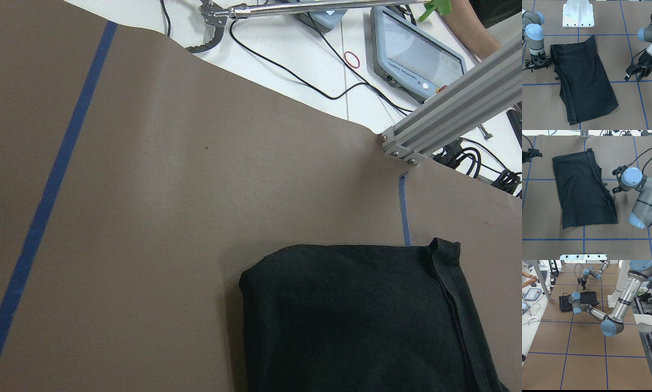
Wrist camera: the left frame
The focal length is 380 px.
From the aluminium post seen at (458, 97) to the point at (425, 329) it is 26.5 centimeters.
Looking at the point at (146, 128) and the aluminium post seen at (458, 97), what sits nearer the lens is the point at (146, 128).
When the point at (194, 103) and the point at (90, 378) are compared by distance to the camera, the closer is the point at (90, 378).
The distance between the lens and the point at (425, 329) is 42.6 centimeters.
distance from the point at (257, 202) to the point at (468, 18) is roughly 104.7 centimeters
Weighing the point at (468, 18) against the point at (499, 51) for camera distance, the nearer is the point at (499, 51).
